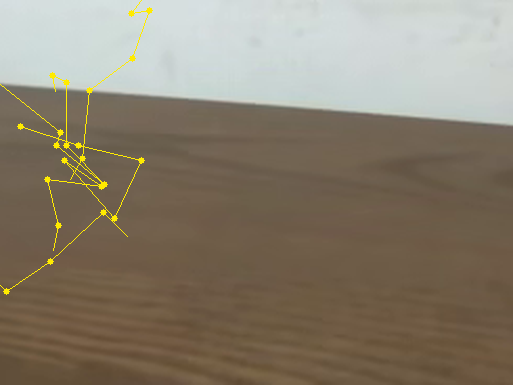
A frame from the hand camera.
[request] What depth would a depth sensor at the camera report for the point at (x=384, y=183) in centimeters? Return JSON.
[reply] {"result_cm": 51.1}
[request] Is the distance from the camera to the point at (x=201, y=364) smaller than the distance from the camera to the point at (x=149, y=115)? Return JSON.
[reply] {"result": true}
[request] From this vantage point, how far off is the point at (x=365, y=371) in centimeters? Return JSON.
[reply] {"result_cm": 33.8}
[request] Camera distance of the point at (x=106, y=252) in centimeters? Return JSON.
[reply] {"result_cm": 44.0}
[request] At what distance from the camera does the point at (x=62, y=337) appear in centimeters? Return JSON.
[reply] {"result_cm": 37.1}
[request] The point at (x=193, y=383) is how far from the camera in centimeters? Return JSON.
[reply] {"result_cm": 33.6}
